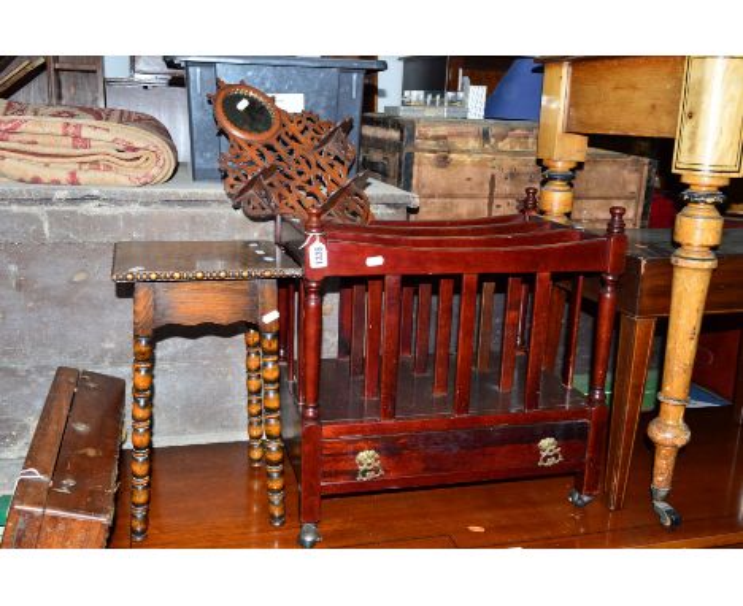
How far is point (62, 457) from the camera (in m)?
1.41
